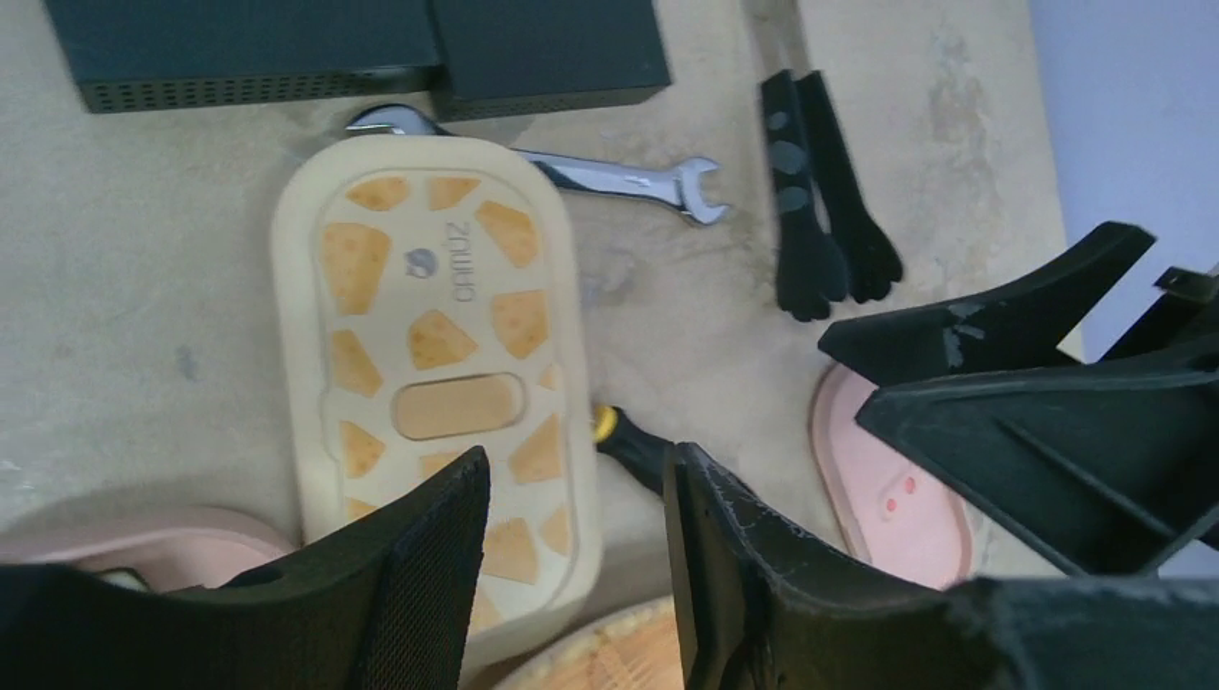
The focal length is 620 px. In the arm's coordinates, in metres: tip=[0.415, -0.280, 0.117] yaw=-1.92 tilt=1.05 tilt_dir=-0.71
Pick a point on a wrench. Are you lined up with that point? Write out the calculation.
Wrench: at (670, 187)
Going straight down, the gripper lands at: (455, 437)
Gap right in the picture ≈ 0.094 m
Gap up in the picture ≈ 0.113 m
Picture right, in the arm's axes = (cos(yaw), sin(yaw)) = (cos(-1.92), sin(-1.92)) = (-0.342, -0.940)
Picture up, in the arm's axes = (-sin(yaw), cos(yaw)) = (0.940, -0.342)
Move = gap right × picture right + gap up × picture up = 0.094 × (-0.342, -0.940) + 0.113 × (0.940, -0.342) = (0.074, -0.127) m
Goal = tip + move = (0.415, -0.280) + (0.074, -0.127) = (0.489, -0.407) m
Distance to move = √(0.074² + (-0.127)²) = 0.147 m
Lined up (within 0.02 m)? 0.147 ≥ 0.02, so no
